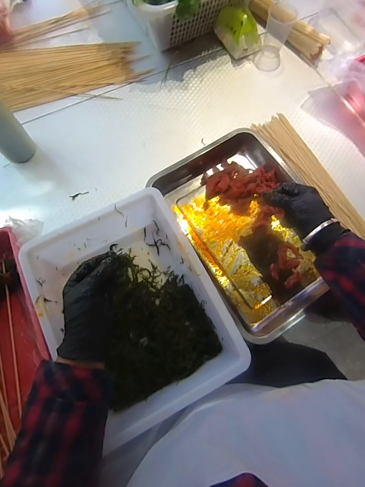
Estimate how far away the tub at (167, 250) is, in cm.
42.3
